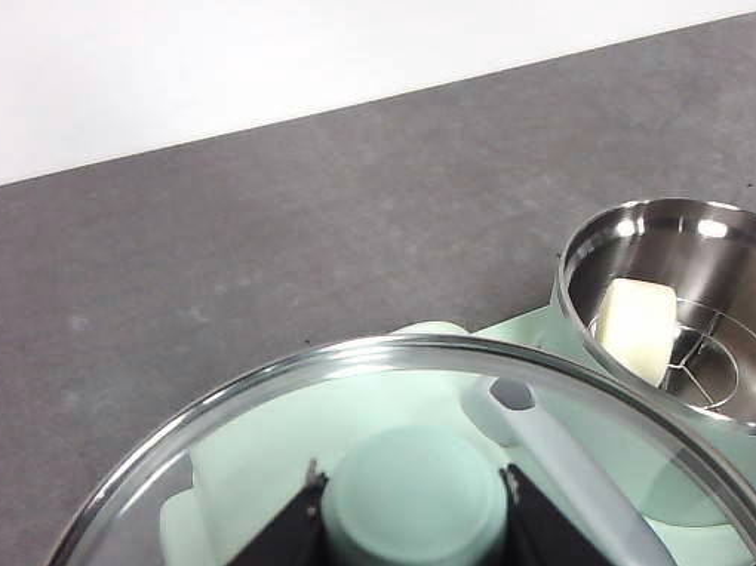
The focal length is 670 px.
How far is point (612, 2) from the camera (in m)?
0.785
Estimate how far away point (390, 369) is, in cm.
18.5
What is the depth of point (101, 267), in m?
0.530
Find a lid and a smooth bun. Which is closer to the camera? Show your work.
Lid: pixel (226, 464), depth ≈ 17.1 cm
Smooth bun: pixel (633, 331), depth ≈ 34.9 cm
Depths: 17.1 < 34.9
Closer: lid
